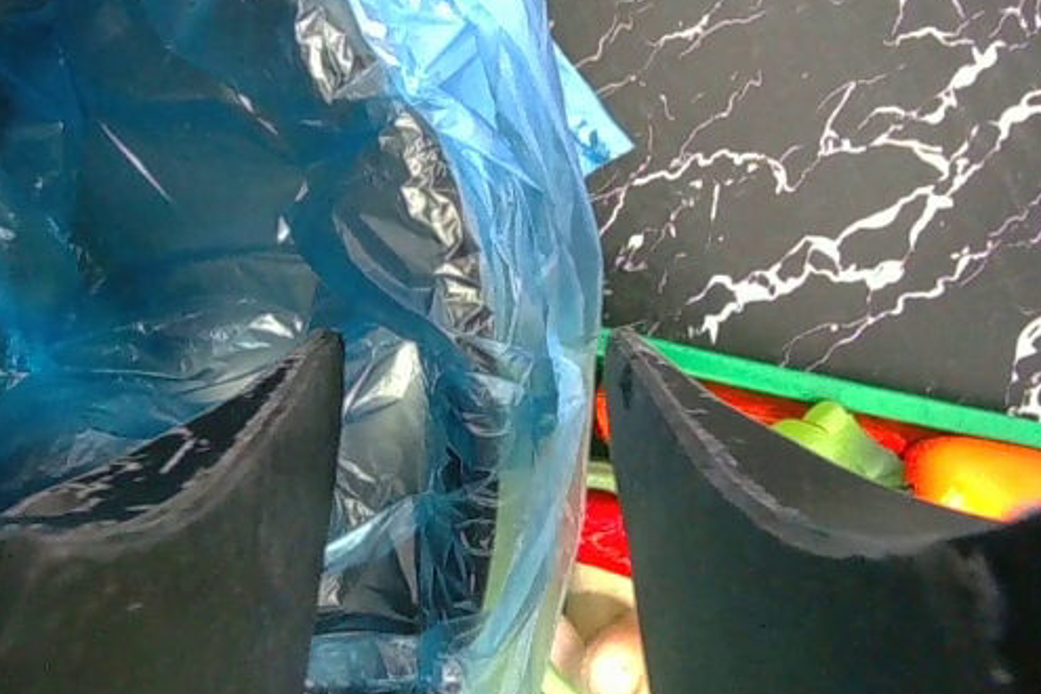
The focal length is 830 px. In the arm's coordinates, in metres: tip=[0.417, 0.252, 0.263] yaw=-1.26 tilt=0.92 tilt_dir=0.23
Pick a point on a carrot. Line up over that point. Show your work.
Carrot: pixel (981, 478)
Where the gripper would land: (478, 353)
Offset right in the picture ≈ 0.229 m
Offset up in the picture ≈ -0.071 m
Picture right, in the arm's axes = (cos(yaw), sin(yaw)) = (cos(-1.26), sin(-1.26)) = (0.306, -0.952)
Picture up, in the arm's axes = (-sin(yaw), cos(yaw)) = (0.952, 0.306)
Move = offset right · picture right + offset up · picture up = 0.229 · (0.306, -0.952) + (-0.071) · (0.952, 0.306) = (0.002, -0.240) m
Goal = tip + move = (0.417, 0.252) + (0.002, -0.240) = (0.419, 0.012) m
Distance to move = √(0.002² + (-0.240)²) = 0.240 m
Lined up before the move (within 0.02 m)? 0.240 ≥ 0.02, so no
